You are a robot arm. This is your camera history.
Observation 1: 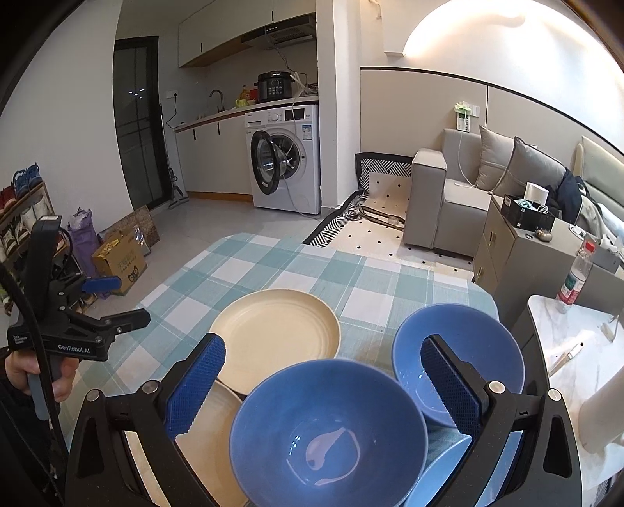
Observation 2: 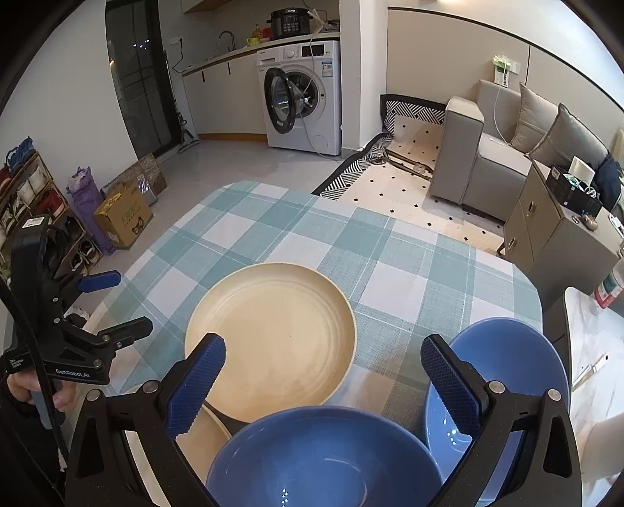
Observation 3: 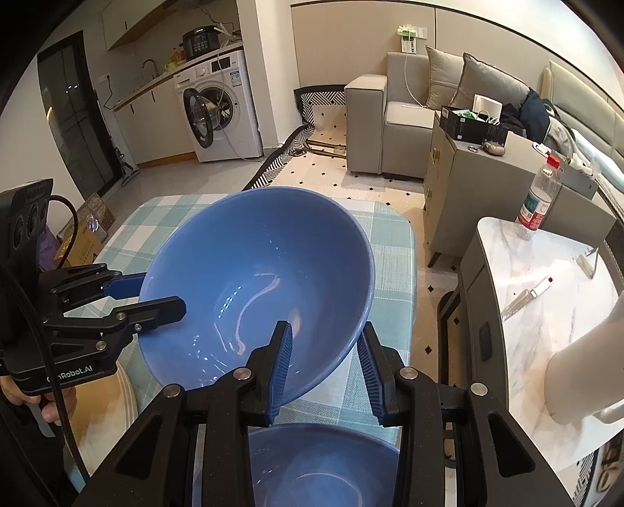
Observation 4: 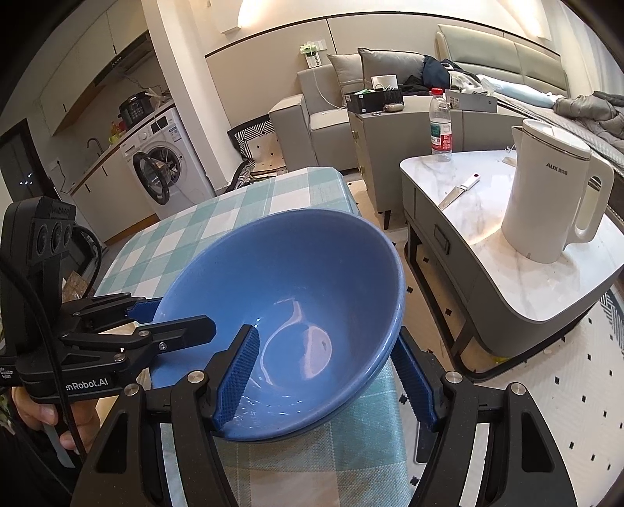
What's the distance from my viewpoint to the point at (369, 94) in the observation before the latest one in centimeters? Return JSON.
{"result_cm": 82.8}
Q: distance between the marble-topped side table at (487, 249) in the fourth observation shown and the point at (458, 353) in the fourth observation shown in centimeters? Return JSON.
{"result_cm": 30.4}
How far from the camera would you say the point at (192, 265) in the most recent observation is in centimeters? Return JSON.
{"result_cm": 16.5}
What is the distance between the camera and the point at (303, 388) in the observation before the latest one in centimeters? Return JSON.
{"result_cm": 9.6}
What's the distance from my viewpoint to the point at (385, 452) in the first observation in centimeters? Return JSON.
{"result_cm": 17.4}
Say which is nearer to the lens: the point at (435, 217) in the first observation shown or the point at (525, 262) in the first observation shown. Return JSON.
{"result": "point at (525, 262) in the first observation shown"}
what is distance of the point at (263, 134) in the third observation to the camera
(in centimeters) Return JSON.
{"result_cm": 136.0}
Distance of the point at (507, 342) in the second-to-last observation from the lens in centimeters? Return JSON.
{"result_cm": 28.7}
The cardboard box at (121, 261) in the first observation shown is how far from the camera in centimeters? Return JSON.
{"result_cm": 104.0}
